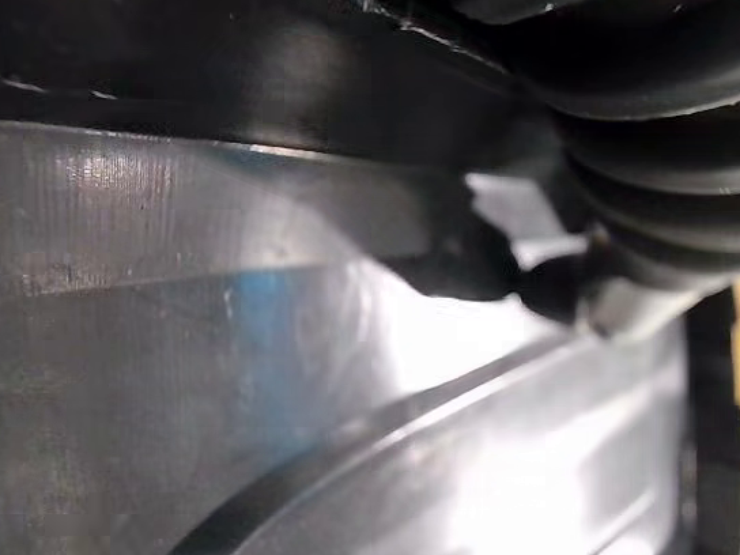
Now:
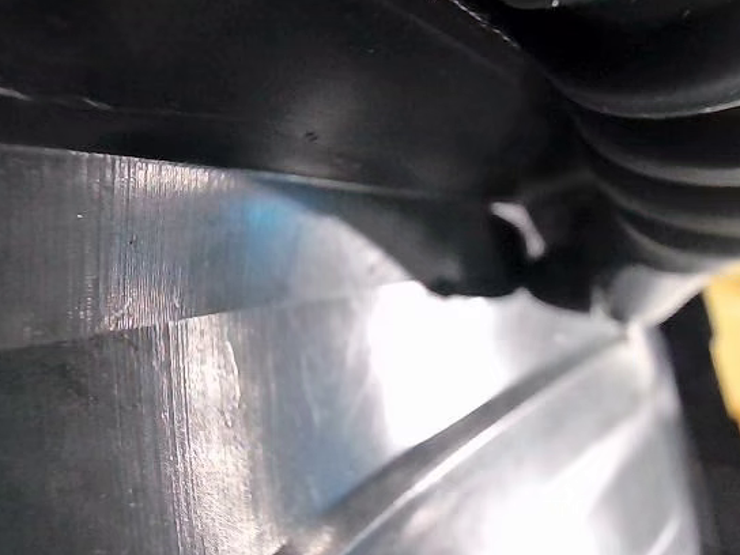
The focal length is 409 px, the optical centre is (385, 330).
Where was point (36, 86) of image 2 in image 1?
on the gripper
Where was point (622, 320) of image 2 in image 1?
on the gripper
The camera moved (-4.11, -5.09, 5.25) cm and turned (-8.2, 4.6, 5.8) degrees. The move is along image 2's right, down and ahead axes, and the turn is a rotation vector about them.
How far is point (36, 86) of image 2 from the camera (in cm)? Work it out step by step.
In image 1: it moves with the camera, so can't triangulate
Depth ≈ 4.7 cm
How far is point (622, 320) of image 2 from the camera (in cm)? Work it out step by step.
In image 1: it moves with the camera, so can't triangulate
Depth ≈ 8.7 cm
